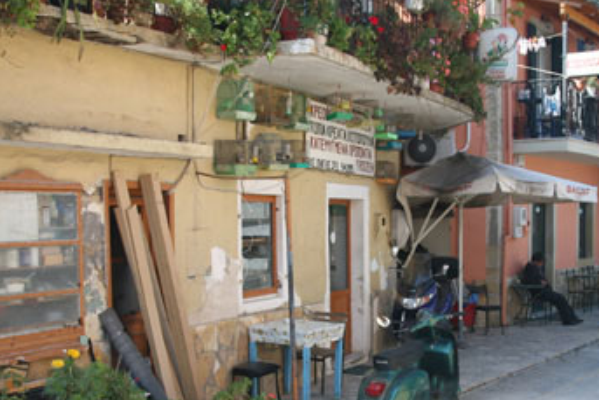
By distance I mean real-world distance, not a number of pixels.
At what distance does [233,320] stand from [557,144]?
377 inches

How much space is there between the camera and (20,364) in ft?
20.6

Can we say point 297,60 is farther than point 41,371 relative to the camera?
Yes

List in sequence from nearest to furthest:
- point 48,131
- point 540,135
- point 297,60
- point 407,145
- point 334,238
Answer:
point 48,131
point 297,60
point 334,238
point 407,145
point 540,135

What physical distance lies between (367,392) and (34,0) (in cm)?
437

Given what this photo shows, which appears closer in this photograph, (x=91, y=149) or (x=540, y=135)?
(x=91, y=149)

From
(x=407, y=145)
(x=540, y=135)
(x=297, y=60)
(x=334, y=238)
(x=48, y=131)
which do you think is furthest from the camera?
(x=540, y=135)

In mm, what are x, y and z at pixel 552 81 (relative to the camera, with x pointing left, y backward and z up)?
(-5227, -16122, 2431)

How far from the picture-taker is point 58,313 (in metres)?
6.73

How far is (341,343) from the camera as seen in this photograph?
929cm

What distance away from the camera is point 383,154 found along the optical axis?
1229 cm

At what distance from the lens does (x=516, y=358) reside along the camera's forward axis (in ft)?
38.7

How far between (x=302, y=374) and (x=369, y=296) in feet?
9.87

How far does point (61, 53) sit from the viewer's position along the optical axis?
692 centimetres

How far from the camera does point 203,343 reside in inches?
324

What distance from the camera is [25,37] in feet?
21.6

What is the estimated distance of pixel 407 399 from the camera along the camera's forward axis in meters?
7.44

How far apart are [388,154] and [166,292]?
589 cm

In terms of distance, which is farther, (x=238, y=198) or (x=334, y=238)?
(x=334, y=238)

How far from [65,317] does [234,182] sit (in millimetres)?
2706

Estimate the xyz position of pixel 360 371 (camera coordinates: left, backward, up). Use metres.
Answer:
(-0.87, -10.89, -2.43)

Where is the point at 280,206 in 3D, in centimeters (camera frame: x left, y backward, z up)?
(23, -972, -10)

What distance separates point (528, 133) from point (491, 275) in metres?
3.16
